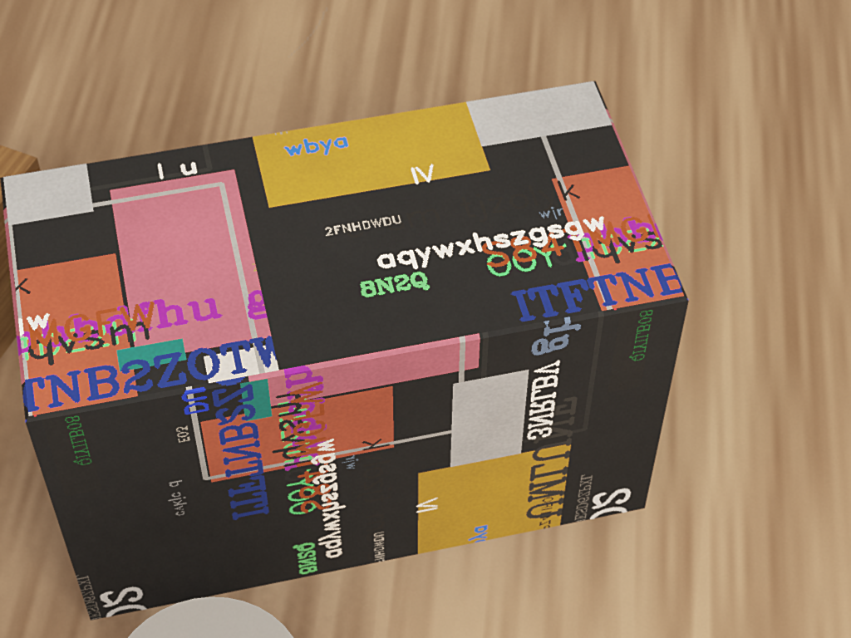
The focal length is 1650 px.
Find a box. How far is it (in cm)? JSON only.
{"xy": [340, 343], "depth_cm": 32.0}
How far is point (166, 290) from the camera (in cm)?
32.7
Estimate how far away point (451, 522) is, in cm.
37.4
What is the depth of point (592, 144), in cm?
35.3
